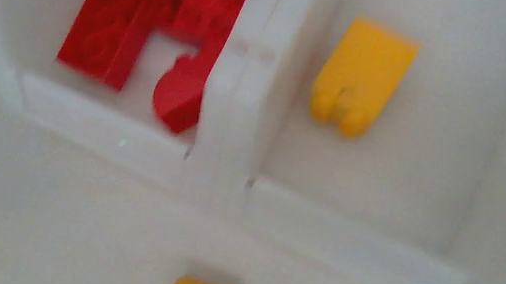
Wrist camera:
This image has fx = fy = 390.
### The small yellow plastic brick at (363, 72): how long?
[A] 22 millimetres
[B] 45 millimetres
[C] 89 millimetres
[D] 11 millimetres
B

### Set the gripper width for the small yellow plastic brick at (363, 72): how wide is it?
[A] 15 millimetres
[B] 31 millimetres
B

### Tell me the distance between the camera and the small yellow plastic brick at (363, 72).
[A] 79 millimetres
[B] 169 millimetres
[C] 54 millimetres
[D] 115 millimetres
B

